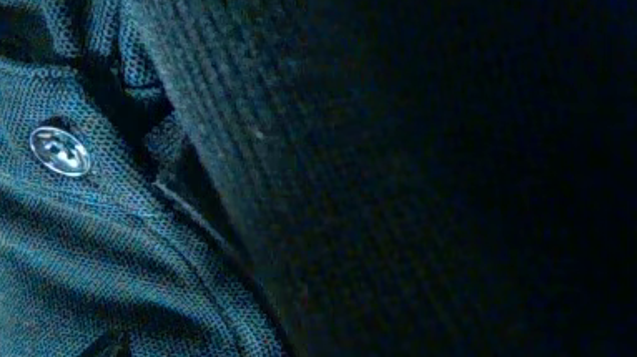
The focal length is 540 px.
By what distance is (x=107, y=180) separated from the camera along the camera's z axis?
0.10 metres

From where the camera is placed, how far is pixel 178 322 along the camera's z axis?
0.327ft

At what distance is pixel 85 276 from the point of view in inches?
4.22

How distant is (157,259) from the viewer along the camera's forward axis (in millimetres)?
98

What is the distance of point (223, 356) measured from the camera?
0.320 ft

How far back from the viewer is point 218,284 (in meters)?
0.09

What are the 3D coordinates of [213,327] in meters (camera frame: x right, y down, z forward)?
(-0.019, 0.027, 0.097)

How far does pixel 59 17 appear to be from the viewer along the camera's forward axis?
0.09 m

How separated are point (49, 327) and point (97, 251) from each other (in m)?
0.03

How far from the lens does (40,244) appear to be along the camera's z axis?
11.1cm

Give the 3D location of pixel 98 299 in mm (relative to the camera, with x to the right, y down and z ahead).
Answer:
(-46, 25, 107)

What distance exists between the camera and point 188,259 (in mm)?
95

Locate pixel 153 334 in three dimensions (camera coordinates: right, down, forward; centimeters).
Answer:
(-3.2, 3.1, 10.2)

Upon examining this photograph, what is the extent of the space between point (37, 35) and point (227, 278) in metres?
0.06

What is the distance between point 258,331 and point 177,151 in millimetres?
34
